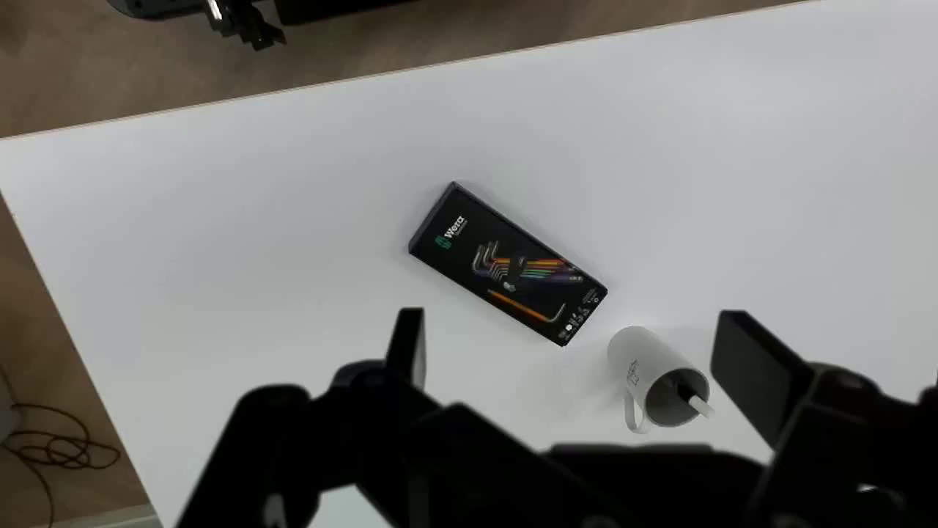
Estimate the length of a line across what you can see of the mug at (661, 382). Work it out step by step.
Physical size ≈ 13.6 cm
Edge pixels: (646, 328), (674, 426)
Size in pixels = √((674 - 646)² + (426 - 328)²) = 102 px
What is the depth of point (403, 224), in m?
0.65
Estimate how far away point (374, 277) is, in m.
0.67
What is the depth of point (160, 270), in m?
0.62
